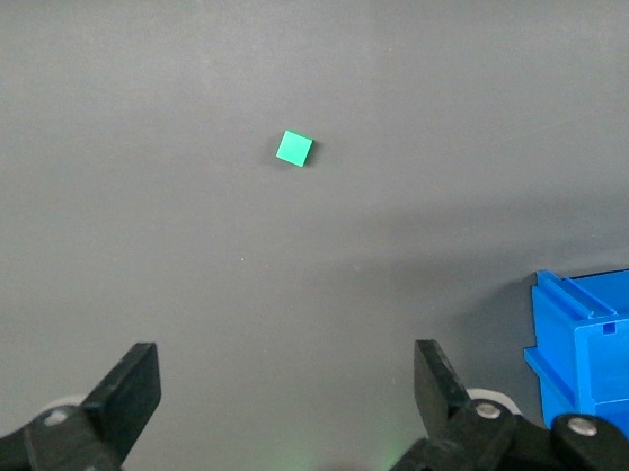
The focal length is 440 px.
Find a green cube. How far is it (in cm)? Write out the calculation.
Location: (295, 144)
Endpoints: (280, 142), (307, 153)
Size in the image = sqrt((307 - 280)^2 + (153 - 142)^2) = 29 px
Real size: about 3.6 cm
Distance from the camera = focal length * real size / size in the image = 440 * 3.6 / 29 = 54.6 cm
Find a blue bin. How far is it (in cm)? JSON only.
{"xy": [601, 358], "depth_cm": 61.8}
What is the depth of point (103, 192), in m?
0.59
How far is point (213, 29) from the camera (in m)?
0.54
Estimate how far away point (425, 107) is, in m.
0.56
